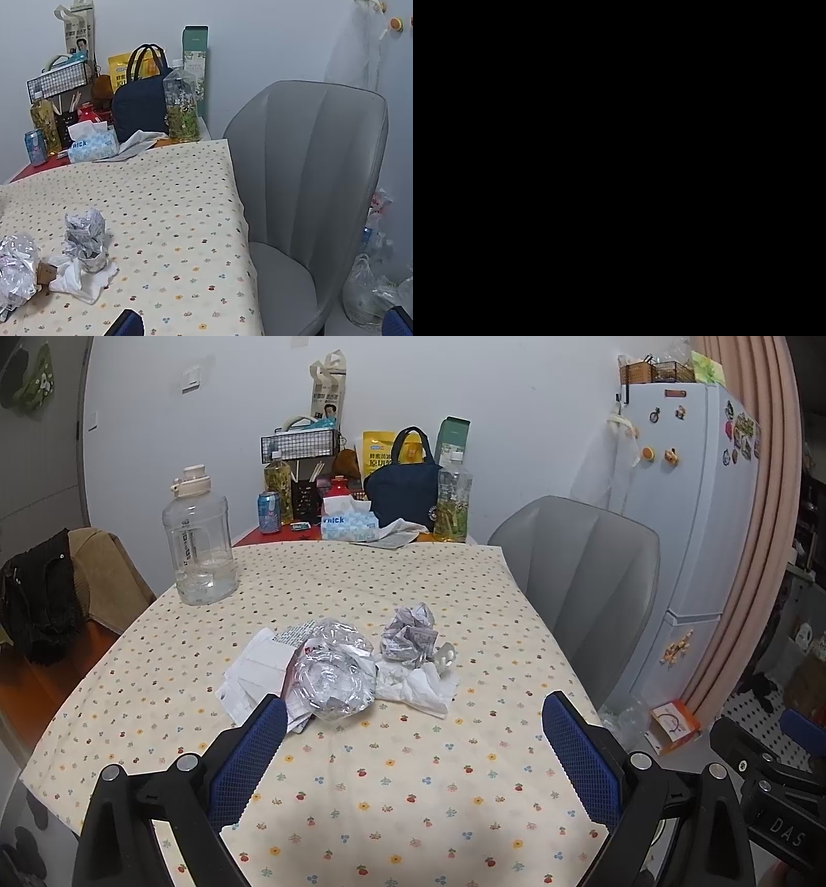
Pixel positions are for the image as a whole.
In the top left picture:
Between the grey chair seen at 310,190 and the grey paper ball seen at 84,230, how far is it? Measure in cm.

Taking depth into account, the grey paper ball seen at 84,230 and the grey chair seen at 310,190 are 53.7 cm apart.

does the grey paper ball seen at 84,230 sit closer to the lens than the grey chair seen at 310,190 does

yes

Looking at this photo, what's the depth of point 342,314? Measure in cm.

Along the camera's viewing axis, point 342,314 is 101.7 cm out.

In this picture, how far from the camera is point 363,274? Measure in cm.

The camera depth at point 363,274 is 93.7 cm.

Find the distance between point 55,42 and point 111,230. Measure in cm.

The real-world distance between point 55,42 and point 111,230 is approximately 101.5 cm.

